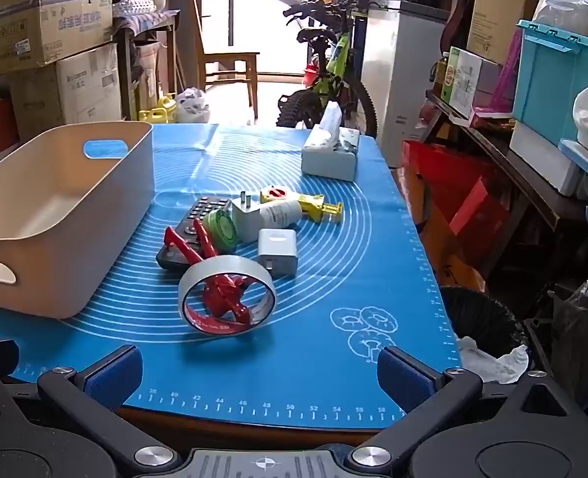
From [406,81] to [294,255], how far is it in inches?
55.24

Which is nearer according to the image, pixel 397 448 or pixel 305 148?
pixel 397 448

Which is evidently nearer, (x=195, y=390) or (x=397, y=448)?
(x=397, y=448)

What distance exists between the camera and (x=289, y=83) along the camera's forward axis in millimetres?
3191

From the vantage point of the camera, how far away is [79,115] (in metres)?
1.074

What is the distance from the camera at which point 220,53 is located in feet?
6.549

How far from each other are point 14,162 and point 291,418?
48.3 centimetres

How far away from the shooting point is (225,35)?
291.6 cm

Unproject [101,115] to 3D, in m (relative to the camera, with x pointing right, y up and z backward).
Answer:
(-0.722, 0.484, -1.217)

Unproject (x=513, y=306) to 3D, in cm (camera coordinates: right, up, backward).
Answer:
(55.6, -15.9, -80.2)

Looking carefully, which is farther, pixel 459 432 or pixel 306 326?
pixel 306 326

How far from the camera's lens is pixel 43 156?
463 mm

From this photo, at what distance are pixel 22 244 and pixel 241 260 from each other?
0.193m

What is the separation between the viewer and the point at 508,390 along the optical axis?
8.0 cm

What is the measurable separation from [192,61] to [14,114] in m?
1.334

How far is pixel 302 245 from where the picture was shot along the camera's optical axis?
0.461 meters

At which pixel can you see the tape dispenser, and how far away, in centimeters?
(225,298), 33.7 centimeters

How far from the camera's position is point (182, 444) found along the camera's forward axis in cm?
26.9
